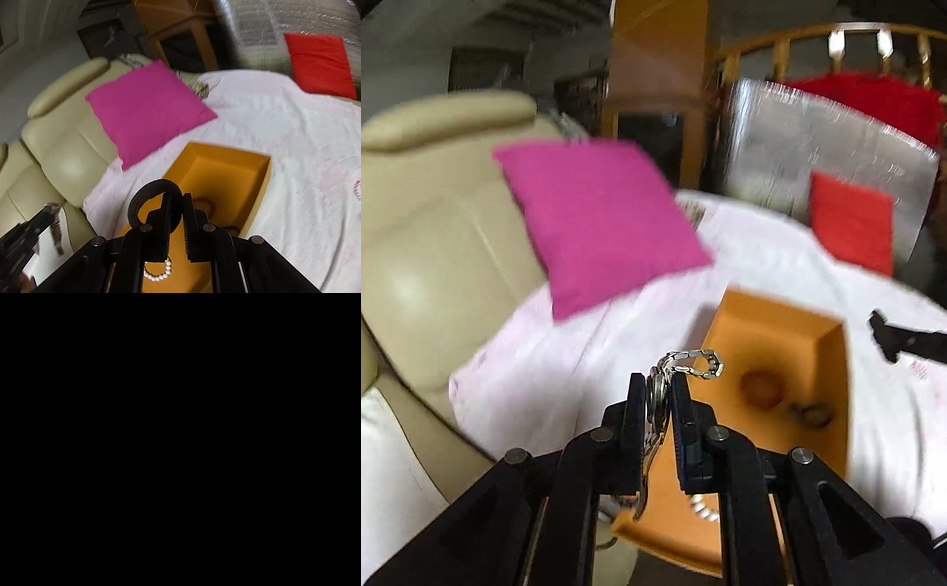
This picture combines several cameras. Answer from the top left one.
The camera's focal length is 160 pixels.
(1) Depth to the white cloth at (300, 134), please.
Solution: Depth: 344 millimeters.
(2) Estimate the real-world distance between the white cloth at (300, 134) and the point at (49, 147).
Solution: 917 millimeters or so.
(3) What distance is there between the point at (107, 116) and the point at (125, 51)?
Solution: Estimated: 4164 millimeters.
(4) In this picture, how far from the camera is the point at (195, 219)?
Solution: 87 millimeters or so.
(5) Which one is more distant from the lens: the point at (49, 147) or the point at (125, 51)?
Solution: The point at (125, 51) sits farther back.
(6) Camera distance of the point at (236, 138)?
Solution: Depth: 436 millimeters.
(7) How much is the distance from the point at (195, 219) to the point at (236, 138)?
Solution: It comes to 386 millimeters.
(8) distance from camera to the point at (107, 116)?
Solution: Its depth is about 514 millimeters.
